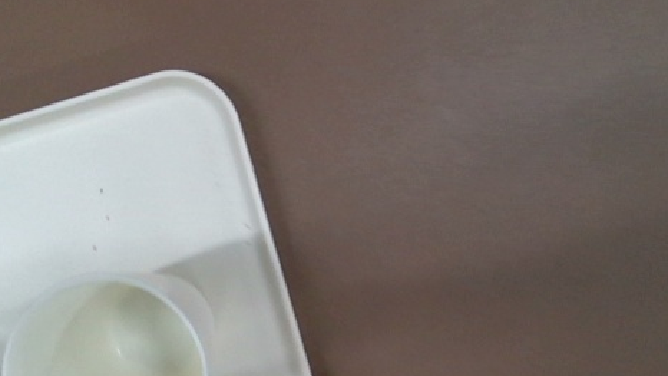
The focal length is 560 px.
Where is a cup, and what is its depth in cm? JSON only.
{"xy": [103, 352], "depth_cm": 29.2}
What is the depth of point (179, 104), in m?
0.283
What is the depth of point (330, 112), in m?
0.283
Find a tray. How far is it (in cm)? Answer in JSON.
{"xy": [126, 178], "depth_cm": 28.7}
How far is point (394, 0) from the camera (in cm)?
27.9
